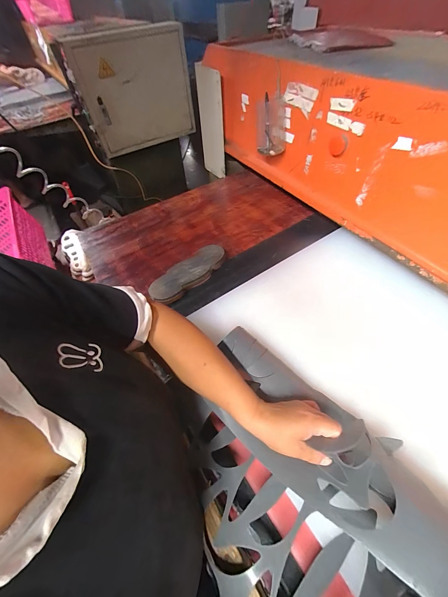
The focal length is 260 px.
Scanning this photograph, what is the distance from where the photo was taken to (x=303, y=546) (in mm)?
342

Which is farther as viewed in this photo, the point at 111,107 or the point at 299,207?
the point at 111,107

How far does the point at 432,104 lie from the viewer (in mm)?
395

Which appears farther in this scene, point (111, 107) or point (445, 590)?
point (111, 107)

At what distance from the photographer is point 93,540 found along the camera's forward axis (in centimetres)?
17.0

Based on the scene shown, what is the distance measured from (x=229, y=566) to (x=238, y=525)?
0.052 metres

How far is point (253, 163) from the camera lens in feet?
2.695

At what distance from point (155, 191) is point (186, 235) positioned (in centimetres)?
131.0

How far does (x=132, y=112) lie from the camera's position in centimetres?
142.0

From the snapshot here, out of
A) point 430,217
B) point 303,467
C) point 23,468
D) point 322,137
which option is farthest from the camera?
point 322,137

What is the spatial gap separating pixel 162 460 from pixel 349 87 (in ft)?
2.267

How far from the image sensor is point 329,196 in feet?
2.100

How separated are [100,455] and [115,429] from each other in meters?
0.022

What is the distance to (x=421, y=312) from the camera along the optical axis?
0.496m

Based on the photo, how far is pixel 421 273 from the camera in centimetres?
50.3

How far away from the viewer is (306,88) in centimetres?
56.8

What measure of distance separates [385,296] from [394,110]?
0.330m

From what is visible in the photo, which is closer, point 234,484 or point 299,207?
point 234,484

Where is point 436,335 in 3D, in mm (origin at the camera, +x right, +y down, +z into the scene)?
(388, 67, 474)

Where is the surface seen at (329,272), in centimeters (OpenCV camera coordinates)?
(23.9, -5.9, 58.5)

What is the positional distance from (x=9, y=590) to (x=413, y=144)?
2.214 ft

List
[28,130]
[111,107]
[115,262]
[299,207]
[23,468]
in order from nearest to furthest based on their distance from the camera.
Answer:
1. [23,468]
2. [115,262]
3. [299,207]
4. [111,107]
5. [28,130]

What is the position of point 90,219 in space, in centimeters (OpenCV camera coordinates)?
(-116.7, -68.6, 225.9)
